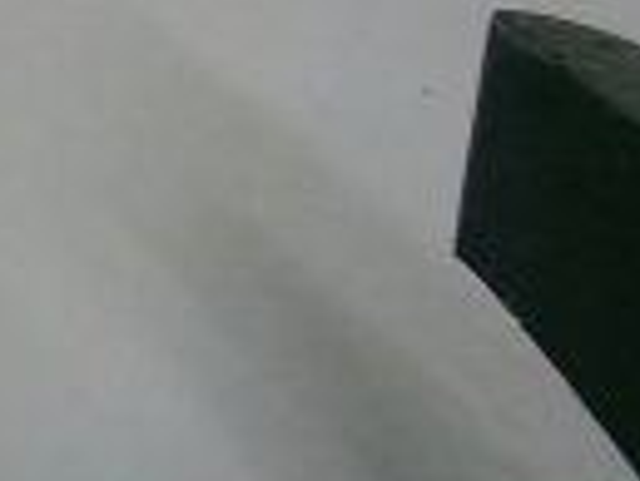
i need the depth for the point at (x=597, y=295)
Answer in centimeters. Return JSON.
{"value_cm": 9.6}

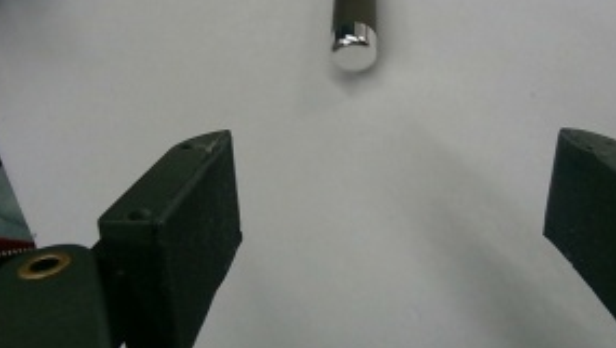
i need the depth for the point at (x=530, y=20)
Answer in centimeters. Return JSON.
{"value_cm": 17.6}

